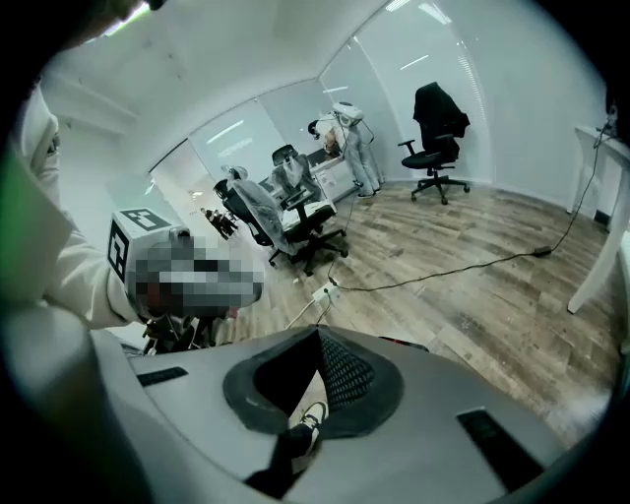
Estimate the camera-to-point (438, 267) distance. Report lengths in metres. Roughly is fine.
0.8 m or so.

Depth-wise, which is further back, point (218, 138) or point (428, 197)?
The farther one is point (218, 138).

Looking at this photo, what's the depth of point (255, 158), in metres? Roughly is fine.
Depth: 2.0 m.

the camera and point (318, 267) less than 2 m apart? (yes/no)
yes

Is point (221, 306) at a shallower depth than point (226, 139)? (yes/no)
yes

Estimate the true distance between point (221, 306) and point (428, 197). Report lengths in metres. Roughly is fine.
Just about 2.0 m.

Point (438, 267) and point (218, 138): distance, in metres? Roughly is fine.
Estimated: 3.1 m.

